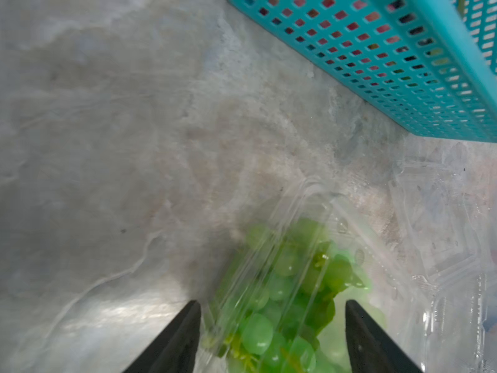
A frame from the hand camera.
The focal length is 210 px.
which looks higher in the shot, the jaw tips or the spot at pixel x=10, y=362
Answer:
the jaw tips
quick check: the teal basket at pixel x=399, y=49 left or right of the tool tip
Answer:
right
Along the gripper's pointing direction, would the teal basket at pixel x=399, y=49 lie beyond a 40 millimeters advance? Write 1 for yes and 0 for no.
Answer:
1
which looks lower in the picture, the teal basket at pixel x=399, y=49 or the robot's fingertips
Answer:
the robot's fingertips
